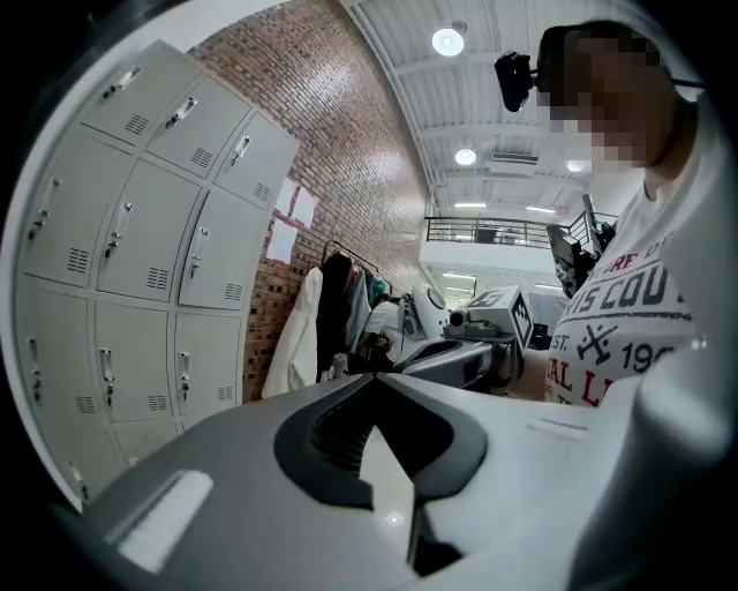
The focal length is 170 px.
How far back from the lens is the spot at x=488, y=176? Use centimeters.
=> about 454.2 cm
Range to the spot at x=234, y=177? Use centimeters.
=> about 51.1 cm
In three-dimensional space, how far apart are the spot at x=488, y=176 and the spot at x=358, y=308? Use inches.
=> about 261.0 in
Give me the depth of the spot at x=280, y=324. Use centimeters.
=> about 130.5 cm
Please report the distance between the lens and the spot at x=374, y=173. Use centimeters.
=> about 226.9 cm
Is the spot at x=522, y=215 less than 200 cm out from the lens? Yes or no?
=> no
